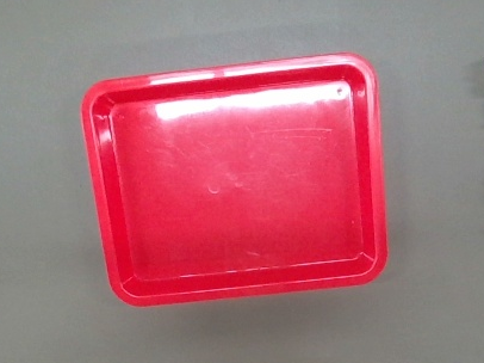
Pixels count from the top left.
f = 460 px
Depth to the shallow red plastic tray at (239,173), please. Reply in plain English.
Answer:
Roughly 55 cm from the viewpoint.
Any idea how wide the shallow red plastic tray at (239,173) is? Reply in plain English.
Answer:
33 cm
